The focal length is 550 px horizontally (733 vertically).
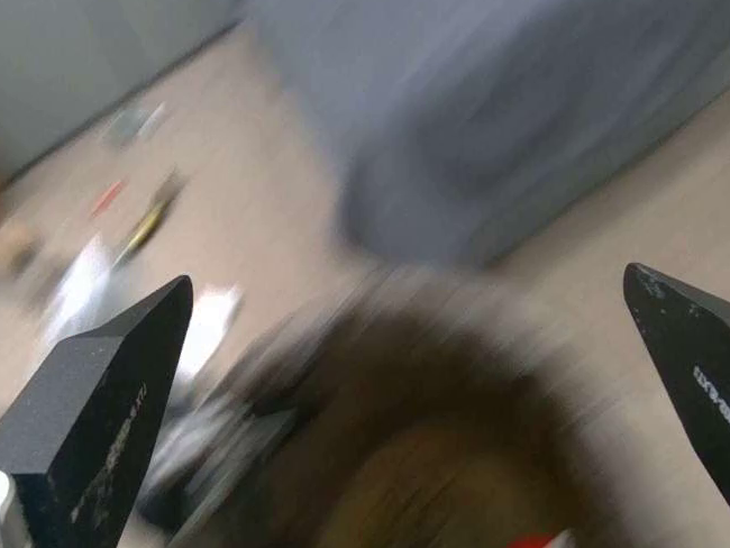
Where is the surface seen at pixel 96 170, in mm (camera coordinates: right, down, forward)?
(-832, -241, 1694)

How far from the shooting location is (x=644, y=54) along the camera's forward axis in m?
0.745

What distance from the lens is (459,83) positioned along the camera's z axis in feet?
2.200

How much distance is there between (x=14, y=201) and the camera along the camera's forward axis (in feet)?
5.822

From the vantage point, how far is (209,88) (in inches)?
68.57

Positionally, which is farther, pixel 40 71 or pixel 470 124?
pixel 40 71

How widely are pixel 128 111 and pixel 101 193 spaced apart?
0.371 m

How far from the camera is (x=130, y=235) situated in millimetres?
1368

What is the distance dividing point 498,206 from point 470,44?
17.6 cm

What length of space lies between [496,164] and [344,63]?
0.238 metres

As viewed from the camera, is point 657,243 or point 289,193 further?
point 289,193

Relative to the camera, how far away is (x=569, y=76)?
71.5 cm

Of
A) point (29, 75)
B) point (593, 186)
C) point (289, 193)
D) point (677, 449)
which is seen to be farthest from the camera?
point (29, 75)

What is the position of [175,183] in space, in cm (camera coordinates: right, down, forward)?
(-49.8, -17.8, 144.4)

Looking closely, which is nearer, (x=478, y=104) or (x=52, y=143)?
(x=478, y=104)

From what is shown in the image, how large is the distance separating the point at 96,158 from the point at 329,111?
4.337ft

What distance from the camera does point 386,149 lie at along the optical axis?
0.671 metres

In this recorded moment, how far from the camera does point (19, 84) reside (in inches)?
68.11

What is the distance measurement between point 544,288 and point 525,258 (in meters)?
0.060

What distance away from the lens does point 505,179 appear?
745mm

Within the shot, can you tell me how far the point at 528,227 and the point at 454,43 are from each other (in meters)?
0.281

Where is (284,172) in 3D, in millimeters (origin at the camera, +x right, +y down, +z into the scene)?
(-187, -178, 1288)

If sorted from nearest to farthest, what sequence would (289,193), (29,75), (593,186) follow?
(593,186), (289,193), (29,75)
